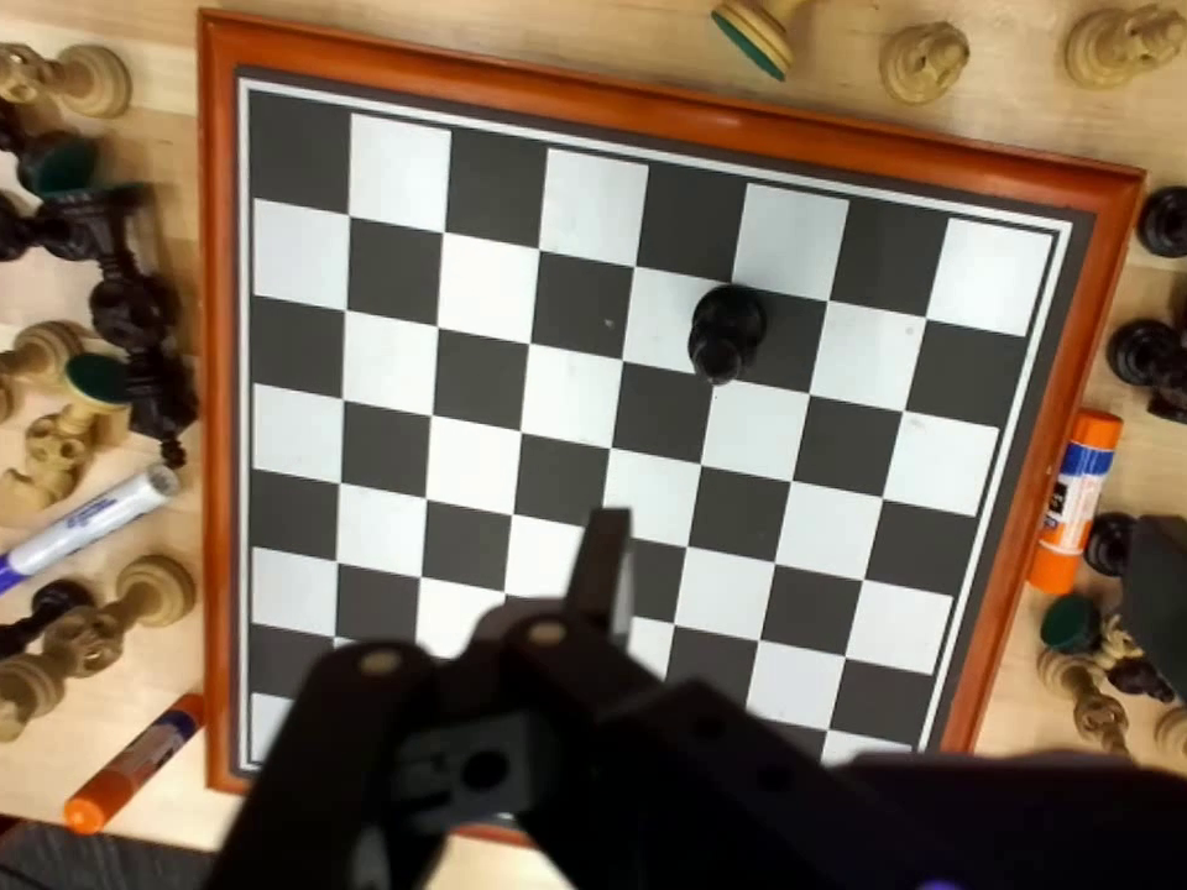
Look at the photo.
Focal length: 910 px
How wide is the king, for grasping purposes (mm)? Answer: 30 mm
If I'm looking through this camera, how far away is the board (mm)? Answer: 400 mm
From this vantage point, how far off is the marker (mm)? Answer: 431 mm
